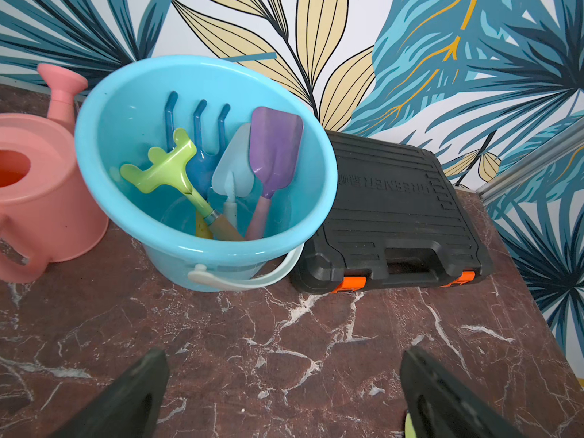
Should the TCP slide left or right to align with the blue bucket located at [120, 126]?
left
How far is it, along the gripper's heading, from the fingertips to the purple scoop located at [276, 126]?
24.7 cm
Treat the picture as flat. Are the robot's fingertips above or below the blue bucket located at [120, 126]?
below
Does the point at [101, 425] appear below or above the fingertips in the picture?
below
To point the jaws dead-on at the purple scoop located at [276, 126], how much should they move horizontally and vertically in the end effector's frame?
0.9 cm to the left and 4.6 cm up
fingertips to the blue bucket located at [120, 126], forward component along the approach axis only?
16.7 cm
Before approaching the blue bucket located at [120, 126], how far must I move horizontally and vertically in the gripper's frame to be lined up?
14.5 cm to the left and 5.7 cm up
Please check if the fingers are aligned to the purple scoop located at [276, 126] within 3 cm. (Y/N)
N
